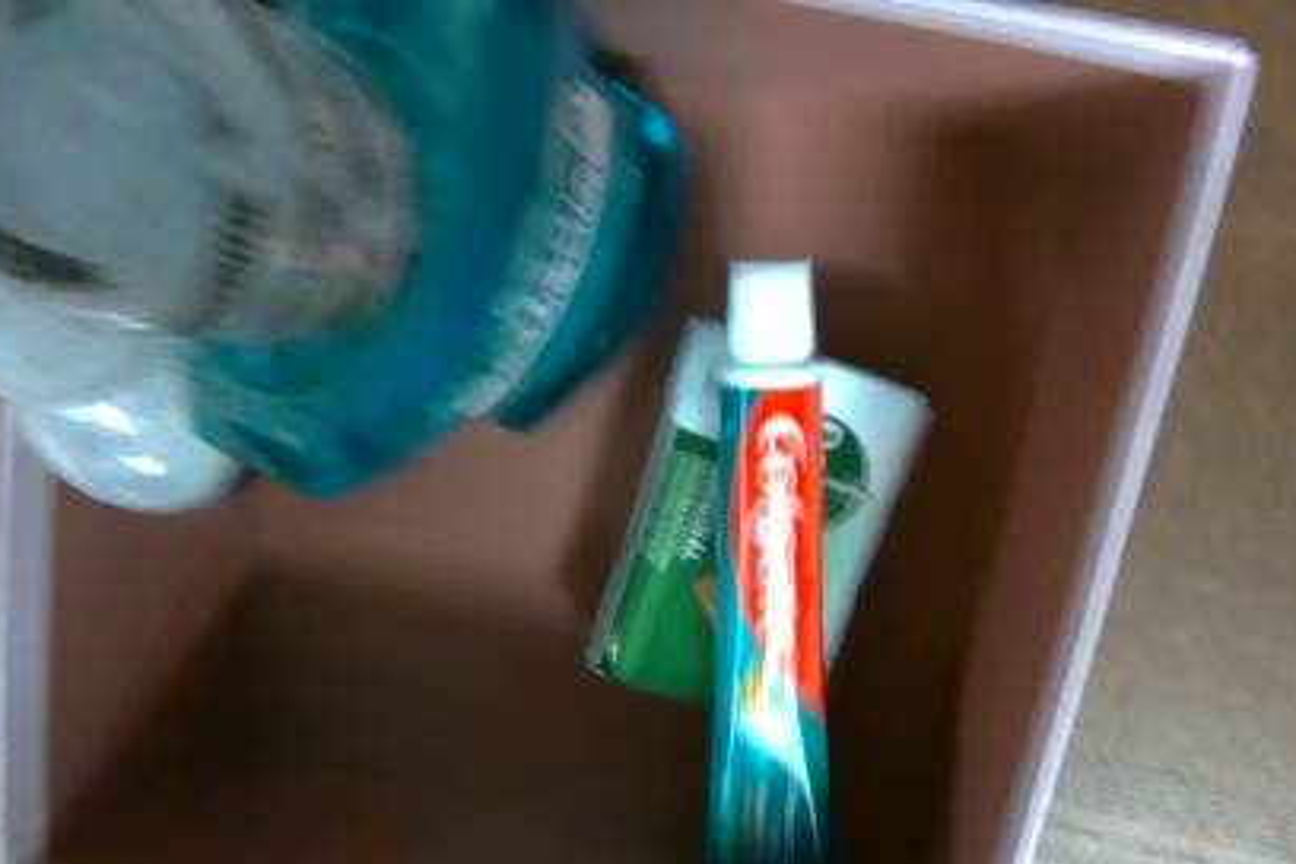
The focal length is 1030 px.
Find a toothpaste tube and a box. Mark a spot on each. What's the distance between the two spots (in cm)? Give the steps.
Toothpaste tube: pixel (767, 808), depth: about 23.5 cm
Box: pixel (328, 760), depth: about 28.7 cm
Difference across the image: about 12.0 cm
Depth difference = 28.7 - 23.5 = 5.2 cm
Total distance = sqrt(difference across the image^2 + depth difference^2) = sqrt(12.0^2 + 5.2^2) = 13.1 cm
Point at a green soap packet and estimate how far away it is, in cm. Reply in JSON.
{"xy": [652, 630], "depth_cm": 24.5}
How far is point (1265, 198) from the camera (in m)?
0.238
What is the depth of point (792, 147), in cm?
24.3
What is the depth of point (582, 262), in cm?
18.2
